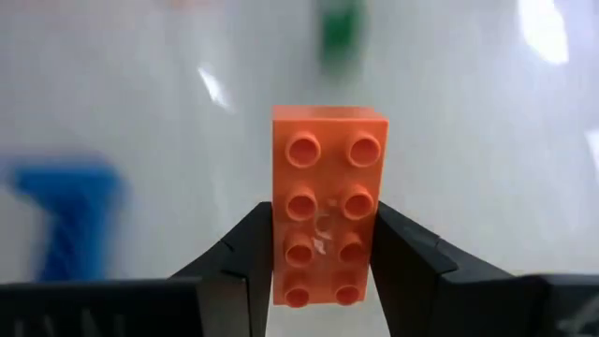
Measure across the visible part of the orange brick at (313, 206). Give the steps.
Physical span: about 3.0 cm
Endpoints: (271, 206), (378, 207)
Span in the image = sqrt((378 - 271)^2 + (207 - 206)^2) = 107 px
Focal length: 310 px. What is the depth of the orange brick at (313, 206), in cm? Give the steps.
Depth = focal length * physical span / span in the image = 310 * 3.0 / 107 = 8.7 cm
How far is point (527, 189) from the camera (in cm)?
21.5
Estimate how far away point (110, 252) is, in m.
0.208
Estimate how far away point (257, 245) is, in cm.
7.4
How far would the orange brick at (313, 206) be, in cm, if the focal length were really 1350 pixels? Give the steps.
Depth = focal length * physical span / span in the image = 1350 * 3.0 / 107 = 37.9 cm
